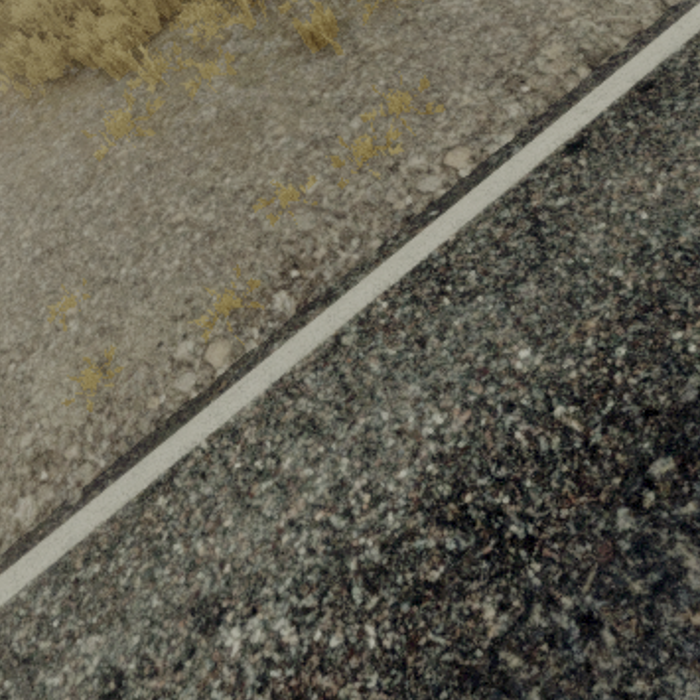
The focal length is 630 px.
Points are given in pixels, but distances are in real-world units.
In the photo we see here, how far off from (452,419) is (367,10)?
11.2ft

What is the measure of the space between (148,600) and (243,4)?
443 centimetres

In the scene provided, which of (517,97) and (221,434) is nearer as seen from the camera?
(221,434)

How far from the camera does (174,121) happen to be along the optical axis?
4.98 metres

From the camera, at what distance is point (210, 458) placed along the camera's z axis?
360cm

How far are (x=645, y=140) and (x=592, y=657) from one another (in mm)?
2601

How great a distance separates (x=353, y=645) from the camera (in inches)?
118

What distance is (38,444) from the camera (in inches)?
165

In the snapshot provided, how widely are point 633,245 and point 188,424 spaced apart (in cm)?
264

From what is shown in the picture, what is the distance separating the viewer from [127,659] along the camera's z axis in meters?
3.31

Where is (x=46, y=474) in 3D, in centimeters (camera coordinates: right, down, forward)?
(-187, 73, 407)

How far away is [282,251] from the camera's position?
417 centimetres

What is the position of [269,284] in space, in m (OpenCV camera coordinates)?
(-0.52, -0.45, 4.08)

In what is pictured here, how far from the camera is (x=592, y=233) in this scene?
3.34 m

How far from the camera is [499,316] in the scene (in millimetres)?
3335

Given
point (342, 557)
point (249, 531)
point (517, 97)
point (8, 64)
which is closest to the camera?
point (342, 557)

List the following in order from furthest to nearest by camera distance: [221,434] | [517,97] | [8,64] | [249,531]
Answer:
[8,64] > [517,97] > [221,434] > [249,531]

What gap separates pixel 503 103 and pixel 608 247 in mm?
1384

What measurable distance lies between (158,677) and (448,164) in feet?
10.6

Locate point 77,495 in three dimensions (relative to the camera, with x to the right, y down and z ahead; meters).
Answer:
(-1.60, 0.82, 3.89)

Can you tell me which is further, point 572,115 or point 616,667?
point 572,115

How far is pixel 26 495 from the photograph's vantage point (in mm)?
4069

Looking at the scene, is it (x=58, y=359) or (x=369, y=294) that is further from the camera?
(x=58, y=359)
